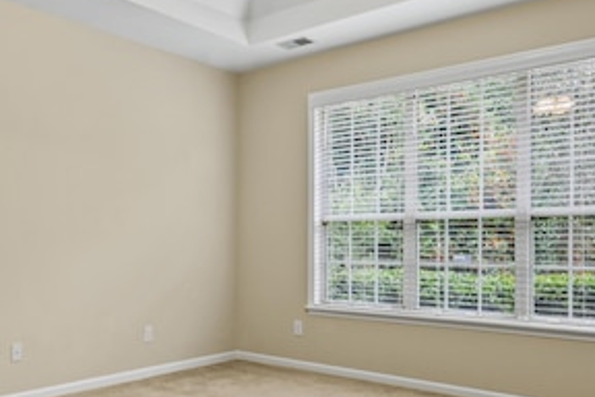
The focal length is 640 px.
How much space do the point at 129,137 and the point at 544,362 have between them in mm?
3352

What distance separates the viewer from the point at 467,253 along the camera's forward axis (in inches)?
187

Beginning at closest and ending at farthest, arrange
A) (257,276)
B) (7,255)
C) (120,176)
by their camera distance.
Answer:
(7,255) < (120,176) < (257,276)

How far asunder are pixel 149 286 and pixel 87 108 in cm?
148

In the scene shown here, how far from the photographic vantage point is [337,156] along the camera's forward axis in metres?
5.45

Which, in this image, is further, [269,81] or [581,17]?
[269,81]

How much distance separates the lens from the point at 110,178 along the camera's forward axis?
187 inches

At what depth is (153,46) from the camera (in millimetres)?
5159

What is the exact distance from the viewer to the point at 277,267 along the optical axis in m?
5.67

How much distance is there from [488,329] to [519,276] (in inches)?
16.7

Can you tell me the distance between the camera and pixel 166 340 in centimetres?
513

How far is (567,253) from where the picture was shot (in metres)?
4.39

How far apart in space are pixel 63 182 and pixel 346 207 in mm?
2297

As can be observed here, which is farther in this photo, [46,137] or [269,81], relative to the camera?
[269,81]

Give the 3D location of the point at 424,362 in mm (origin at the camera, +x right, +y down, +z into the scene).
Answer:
(909, 1224, 4825)

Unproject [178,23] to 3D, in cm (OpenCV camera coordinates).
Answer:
(-89, -126, 465)

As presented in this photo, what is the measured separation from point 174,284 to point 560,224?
2882 millimetres

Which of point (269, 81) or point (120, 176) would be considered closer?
point (120, 176)

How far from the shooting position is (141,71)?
5063 mm

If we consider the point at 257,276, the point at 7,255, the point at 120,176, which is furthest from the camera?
the point at 257,276

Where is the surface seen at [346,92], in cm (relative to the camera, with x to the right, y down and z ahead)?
(36, -85, 537)

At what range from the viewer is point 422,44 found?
16.5 feet

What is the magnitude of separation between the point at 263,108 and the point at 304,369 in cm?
235
